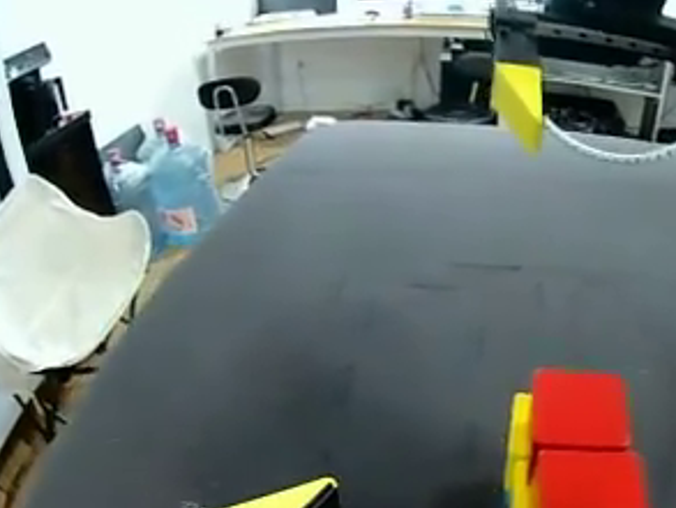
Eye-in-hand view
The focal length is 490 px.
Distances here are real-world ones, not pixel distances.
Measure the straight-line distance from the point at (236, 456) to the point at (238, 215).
12.3 inches

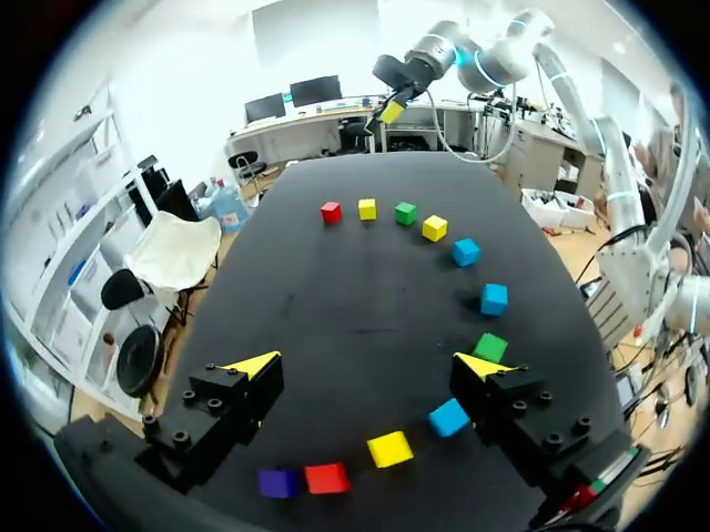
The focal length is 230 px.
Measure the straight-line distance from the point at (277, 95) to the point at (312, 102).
20.2 inches

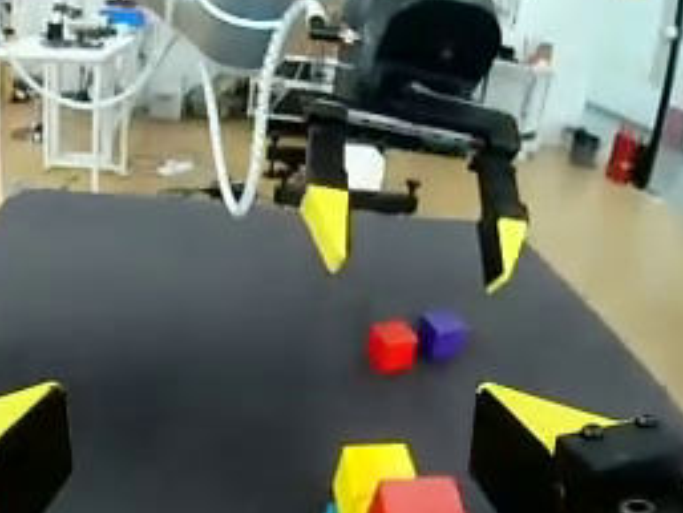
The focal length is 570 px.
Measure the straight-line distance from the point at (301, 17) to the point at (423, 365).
11.6 inches

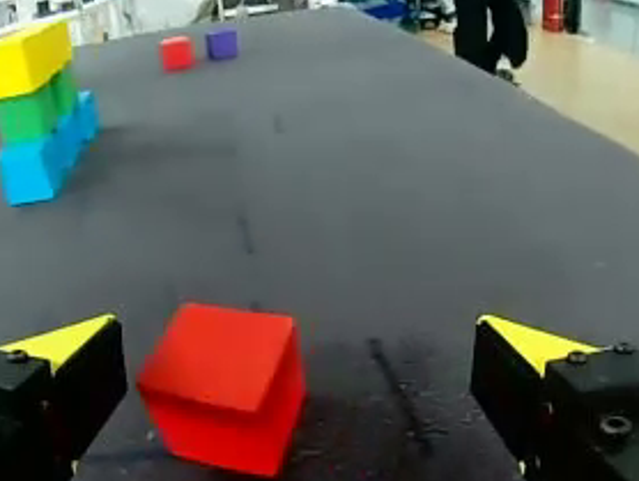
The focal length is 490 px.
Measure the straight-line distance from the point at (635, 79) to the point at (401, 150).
129.8 inches

